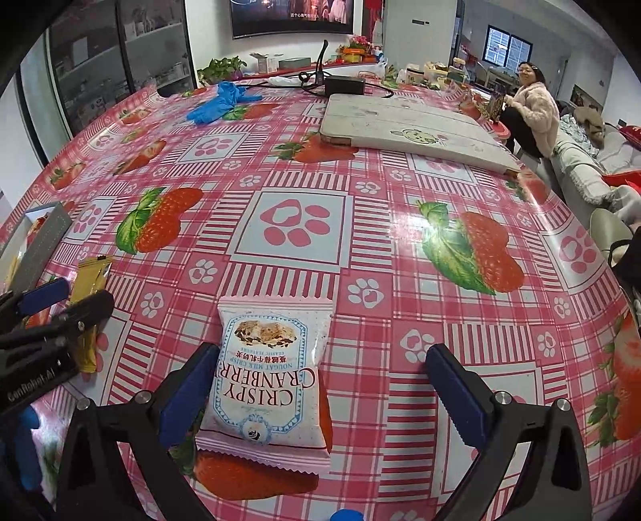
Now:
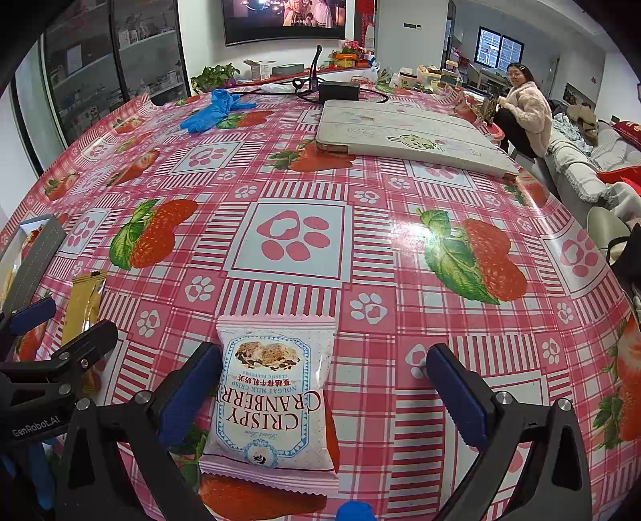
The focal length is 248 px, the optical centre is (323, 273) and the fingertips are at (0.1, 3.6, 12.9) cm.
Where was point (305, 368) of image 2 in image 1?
[301, 346]
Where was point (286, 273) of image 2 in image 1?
[287, 258]
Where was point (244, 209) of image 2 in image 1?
[249, 197]
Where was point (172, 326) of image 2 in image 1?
[175, 307]
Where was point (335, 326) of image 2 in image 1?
[332, 307]
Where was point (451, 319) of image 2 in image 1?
[446, 306]
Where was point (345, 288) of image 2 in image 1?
[343, 273]
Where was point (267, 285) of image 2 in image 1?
[268, 268]
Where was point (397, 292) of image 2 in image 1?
[394, 278]
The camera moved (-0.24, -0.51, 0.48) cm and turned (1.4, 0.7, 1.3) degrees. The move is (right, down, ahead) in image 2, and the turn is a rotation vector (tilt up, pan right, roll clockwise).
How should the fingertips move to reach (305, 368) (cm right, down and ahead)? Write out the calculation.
In image 1: (301, 346)
Lens distortion: too large to triangulate
Estimated depth ~ 9.5 cm
Right of the camera ~ -0.8 cm
Down from the camera ~ 3.8 cm
From the fingertips = (right, down, depth) - fingertips = (-0.8, 3.8, 9.5) - (0.1, 3.6, 12.9) = (-0.9, 0.2, -3.4) cm
Between the fingers? maybe
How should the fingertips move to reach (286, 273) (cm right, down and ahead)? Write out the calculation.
In image 1: (287, 258)
Lens distortion: small
With the camera's turn undone = (287, 258) rotated by (-1.4, -0.7, -1.3) degrees = (284, 265)
Parallax in y = 265 - 273 = -8 px, too small to triangulate
Estimated depth ~ 14.0 cm
Right of the camera = (x - centre x) * depth / focal length = (286 - 323) * 14.0 / 248 = -2.1 cm
Down from the camera = (y - centre y) * depth / focal length = (273 - 273) * 14.0 / 248 = 0.0 cm
From the fingertips = (right, down, depth) - fingertips = (-2.1, 0.0, 14.0) - (0.1, 3.6, 12.9) = (-2.2, -3.6, 1.1) cm
Between the fingers? no
